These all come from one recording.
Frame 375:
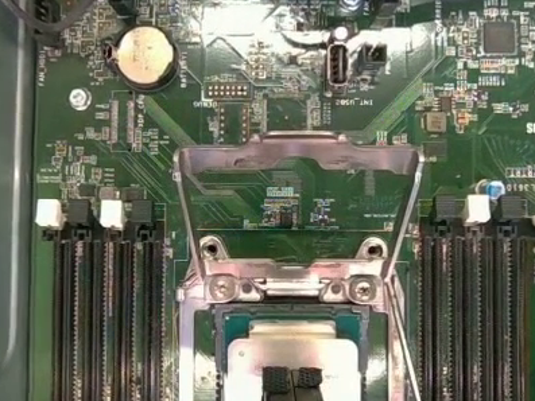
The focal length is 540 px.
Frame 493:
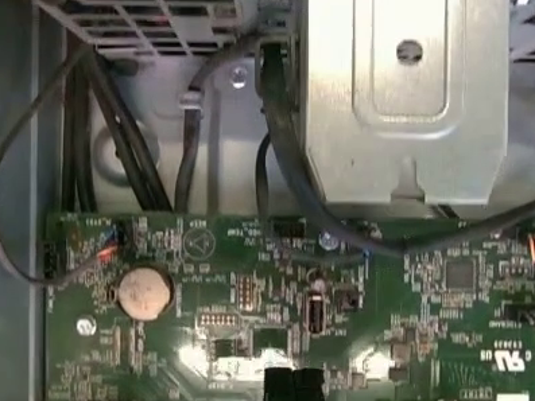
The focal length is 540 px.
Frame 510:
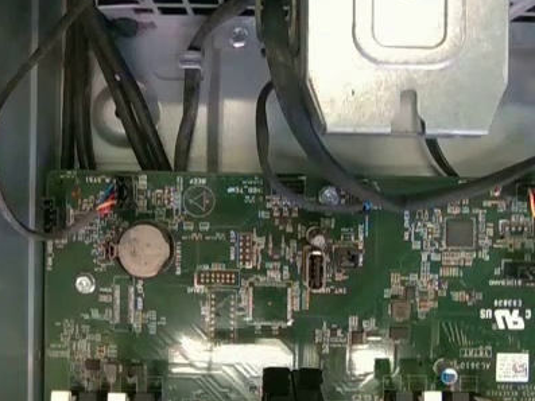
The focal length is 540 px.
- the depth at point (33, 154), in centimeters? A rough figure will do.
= 20
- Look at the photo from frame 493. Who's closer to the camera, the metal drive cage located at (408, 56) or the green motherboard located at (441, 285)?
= metal drive cage
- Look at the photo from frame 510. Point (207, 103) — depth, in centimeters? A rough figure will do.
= 22
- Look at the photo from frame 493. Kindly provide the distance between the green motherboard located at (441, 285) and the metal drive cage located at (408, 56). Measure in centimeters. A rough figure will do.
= 11
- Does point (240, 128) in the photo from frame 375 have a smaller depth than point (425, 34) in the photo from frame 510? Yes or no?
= no
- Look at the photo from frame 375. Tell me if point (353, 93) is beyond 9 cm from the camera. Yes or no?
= yes
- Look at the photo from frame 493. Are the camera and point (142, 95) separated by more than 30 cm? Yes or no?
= no
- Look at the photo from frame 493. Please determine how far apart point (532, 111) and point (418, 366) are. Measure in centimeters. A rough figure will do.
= 12
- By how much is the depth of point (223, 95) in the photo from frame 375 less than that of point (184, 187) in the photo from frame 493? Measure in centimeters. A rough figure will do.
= 3
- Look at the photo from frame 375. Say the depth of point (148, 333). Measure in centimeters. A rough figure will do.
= 18
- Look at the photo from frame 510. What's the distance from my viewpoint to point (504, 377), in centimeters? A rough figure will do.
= 21
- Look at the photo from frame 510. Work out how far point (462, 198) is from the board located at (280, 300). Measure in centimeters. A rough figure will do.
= 8
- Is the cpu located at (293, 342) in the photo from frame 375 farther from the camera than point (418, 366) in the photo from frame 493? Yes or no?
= no
